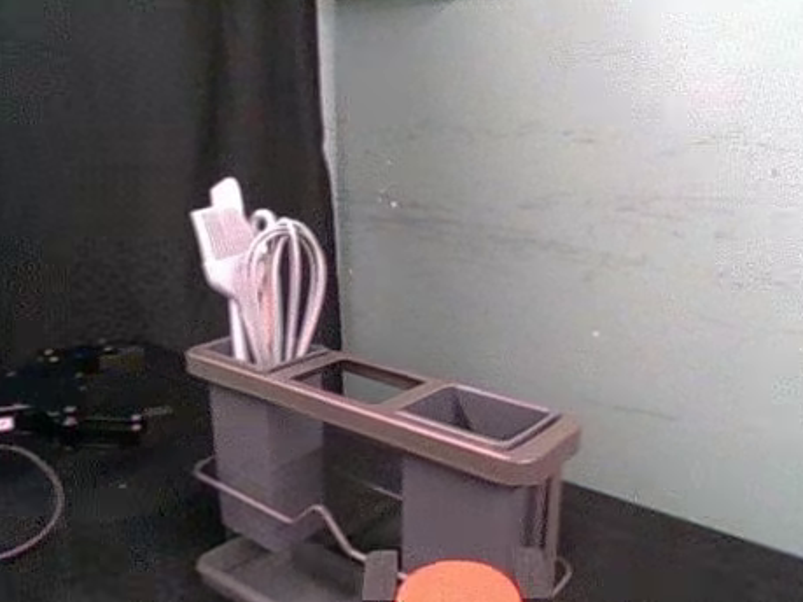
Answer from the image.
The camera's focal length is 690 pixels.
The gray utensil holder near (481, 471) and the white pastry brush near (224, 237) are 20 centimetres apart.
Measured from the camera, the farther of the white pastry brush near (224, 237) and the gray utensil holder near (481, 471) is the white pastry brush.
